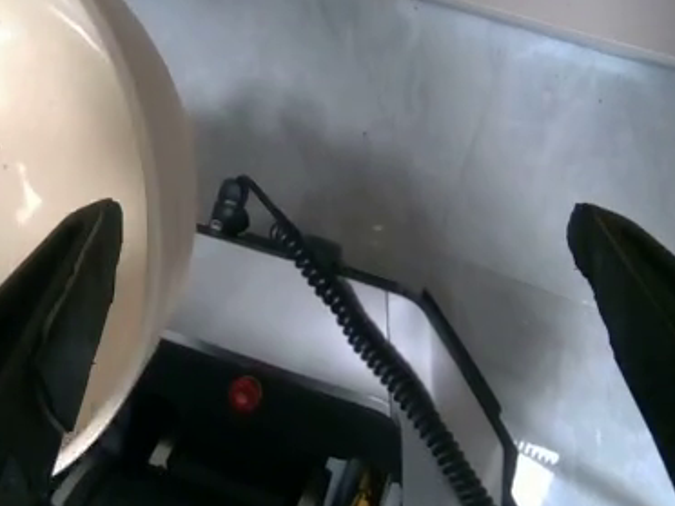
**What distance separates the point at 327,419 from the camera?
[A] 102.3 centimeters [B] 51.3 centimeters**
B

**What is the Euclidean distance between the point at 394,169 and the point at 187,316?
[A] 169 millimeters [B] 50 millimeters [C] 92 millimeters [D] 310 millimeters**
D

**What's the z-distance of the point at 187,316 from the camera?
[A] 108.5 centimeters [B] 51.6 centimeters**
B

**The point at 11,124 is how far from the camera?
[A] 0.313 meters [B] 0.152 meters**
B

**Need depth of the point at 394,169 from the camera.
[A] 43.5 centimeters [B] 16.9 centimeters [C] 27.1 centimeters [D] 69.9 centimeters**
D

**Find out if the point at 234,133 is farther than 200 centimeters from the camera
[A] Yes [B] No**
B

